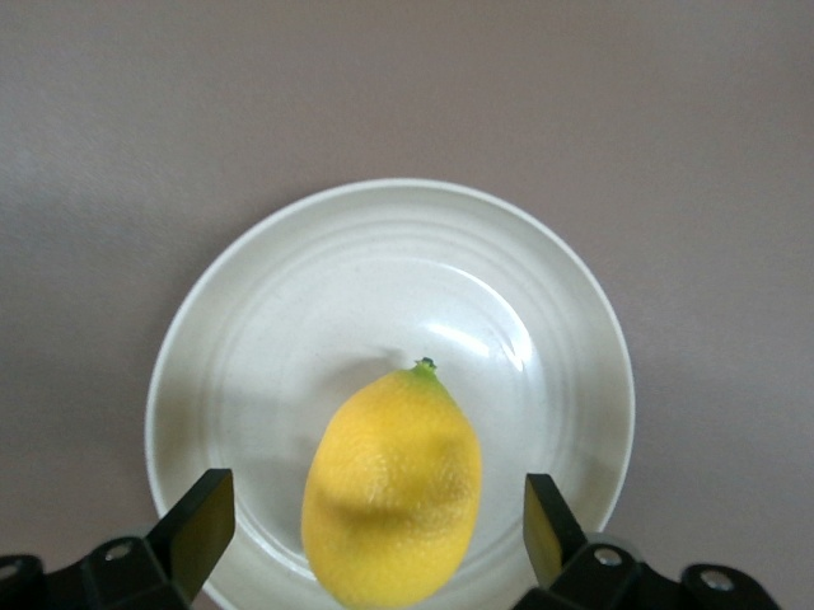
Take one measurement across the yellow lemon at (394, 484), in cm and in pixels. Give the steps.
Actual size: about 6.2 cm
Edges: (305, 484), (481, 484)
Size in pixels = 481 - 305 = 176 px
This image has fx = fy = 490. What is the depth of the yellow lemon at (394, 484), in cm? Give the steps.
Depth = focal length * actual size / size in pixels = 490 * 6.2 / 176 = 17.3 cm
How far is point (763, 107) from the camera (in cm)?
24.2
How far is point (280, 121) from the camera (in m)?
0.202
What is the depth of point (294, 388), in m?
0.205
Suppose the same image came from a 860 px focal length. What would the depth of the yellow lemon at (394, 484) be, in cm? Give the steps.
Depth = focal length * actual size / size in pixels = 860 * 6.2 / 176 = 30.3 cm
